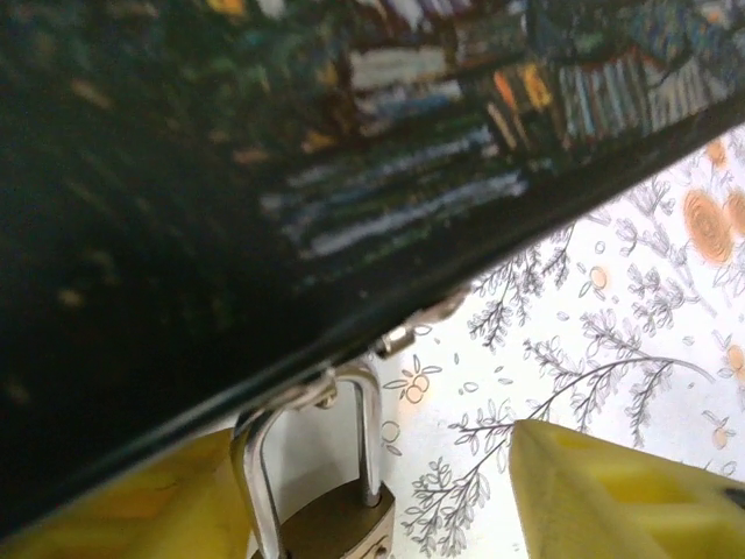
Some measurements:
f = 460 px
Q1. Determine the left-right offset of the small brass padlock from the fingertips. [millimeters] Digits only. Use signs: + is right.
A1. -7

